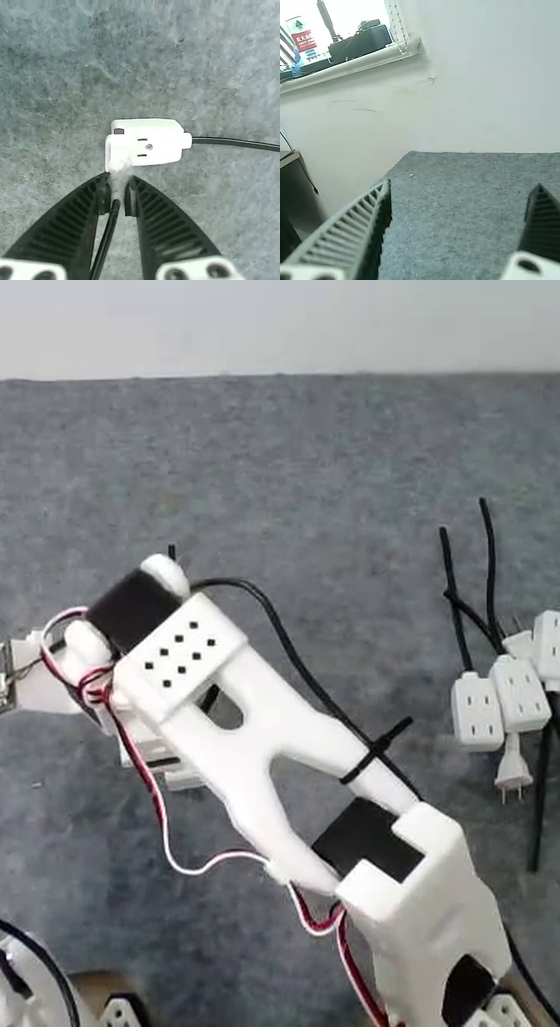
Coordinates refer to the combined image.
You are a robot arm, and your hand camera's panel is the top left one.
the white outlet socket near (146, 143) compared to the white two-prong plug near (119, 174), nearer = The white two-prong plug
distance camera to the spot at (13, 76) = 17 cm
sensor-to-spot at (178, 102) distance = 19 cm
measured depth of the spot at (57, 198) = 22 cm
the spot at (57, 198) distance from the white two-prong plug near (119, 174) = 10 cm
